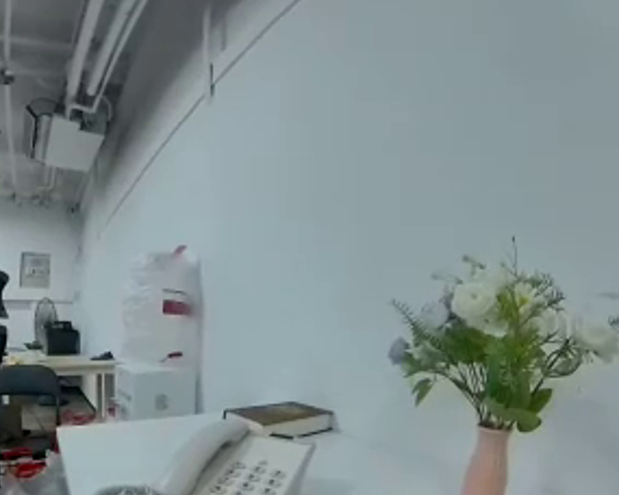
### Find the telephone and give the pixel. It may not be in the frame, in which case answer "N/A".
(x=222, y=470)

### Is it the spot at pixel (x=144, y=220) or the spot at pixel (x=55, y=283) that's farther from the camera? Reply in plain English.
Seen from the camera, of the spot at pixel (x=144, y=220) and the spot at pixel (x=55, y=283) the further one is the spot at pixel (x=55, y=283).

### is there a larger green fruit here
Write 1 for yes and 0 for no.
0

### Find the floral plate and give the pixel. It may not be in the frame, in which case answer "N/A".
N/A

